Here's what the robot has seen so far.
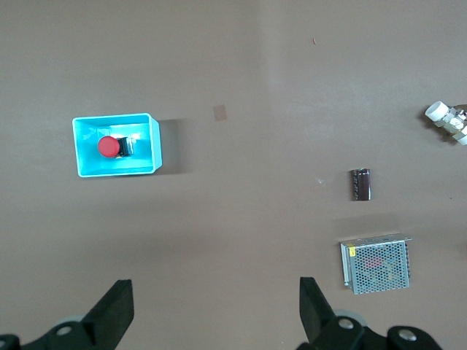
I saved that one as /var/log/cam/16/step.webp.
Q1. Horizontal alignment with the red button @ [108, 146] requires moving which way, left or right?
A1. left

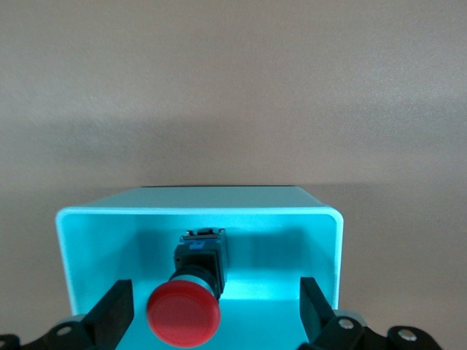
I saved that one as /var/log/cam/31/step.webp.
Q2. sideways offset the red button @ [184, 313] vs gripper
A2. left: 1.5 cm

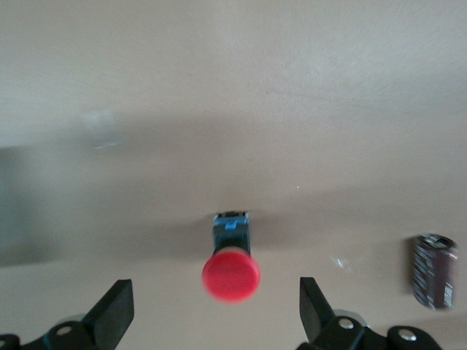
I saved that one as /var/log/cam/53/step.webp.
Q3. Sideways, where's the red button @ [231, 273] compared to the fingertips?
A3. right: 0.8 cm

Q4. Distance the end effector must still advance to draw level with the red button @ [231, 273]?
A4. 2.1 cm

